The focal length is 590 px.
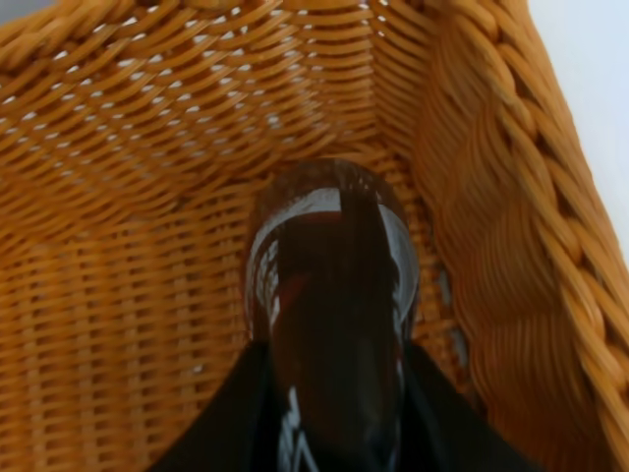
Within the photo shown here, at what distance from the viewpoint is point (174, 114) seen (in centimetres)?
20.3

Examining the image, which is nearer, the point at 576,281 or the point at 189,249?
the point at 576,281

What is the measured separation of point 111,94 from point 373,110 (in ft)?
0.283

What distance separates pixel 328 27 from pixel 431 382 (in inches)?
4.59

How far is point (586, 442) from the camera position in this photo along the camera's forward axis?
0.380ft

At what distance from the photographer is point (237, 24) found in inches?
6.84

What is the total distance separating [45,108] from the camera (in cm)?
19.1

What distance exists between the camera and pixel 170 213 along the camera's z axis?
0.239 metres

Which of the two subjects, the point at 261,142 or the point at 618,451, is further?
the point at 261,142

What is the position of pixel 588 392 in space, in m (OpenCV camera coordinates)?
(0.051, 0.028, 0.111)

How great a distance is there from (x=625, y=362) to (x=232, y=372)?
0.070 metres

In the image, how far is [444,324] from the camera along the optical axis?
0.660ft

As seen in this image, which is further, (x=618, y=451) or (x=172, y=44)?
(x=172, y=44)

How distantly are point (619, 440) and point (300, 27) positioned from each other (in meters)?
0.135

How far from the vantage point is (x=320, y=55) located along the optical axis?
0.610 feet

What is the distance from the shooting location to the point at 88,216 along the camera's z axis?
0.807ft

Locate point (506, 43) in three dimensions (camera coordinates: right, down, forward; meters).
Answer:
(0.041, -0.041, 0.125)

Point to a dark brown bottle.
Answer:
[334, 285]
